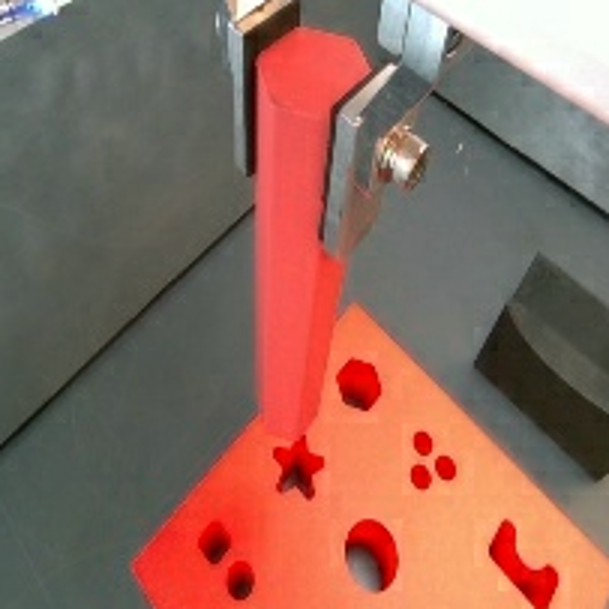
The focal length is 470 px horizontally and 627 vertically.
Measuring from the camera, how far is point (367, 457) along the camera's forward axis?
0.349 meters

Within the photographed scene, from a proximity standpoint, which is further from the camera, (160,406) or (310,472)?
(160,406)

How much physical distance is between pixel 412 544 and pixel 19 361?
12.86 inches

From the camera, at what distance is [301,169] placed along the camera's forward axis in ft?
0.438

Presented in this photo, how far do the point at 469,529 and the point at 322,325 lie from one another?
210 millimetres

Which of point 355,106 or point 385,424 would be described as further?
point 385,424

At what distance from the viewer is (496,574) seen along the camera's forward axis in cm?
32.1

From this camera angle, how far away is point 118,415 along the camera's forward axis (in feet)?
1.311

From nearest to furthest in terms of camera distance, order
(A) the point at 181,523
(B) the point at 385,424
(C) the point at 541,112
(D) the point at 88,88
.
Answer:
1. (A) the point at 181,523
2. (B) the point at 385,424
3. (D) the point at 88,88
4. (C) the point at 541,112

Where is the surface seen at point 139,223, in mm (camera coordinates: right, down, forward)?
(-156, -58, 433)

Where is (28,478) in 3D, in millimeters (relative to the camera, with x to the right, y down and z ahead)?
(-224, 106, 369)

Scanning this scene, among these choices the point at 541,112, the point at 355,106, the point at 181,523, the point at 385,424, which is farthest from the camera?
the point at 541,112

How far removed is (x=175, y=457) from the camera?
1.271 ft

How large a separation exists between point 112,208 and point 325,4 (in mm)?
318

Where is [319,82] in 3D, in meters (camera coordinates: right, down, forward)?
(0.004, -0.046, 0.130)

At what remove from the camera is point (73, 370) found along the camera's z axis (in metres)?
0.404

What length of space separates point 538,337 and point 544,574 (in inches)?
7.16

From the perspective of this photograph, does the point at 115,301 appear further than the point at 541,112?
No

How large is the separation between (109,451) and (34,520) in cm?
6.6

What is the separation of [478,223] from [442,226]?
42 mm

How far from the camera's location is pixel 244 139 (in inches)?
5.63

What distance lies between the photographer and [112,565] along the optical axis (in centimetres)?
34.8

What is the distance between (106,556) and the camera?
0.350m
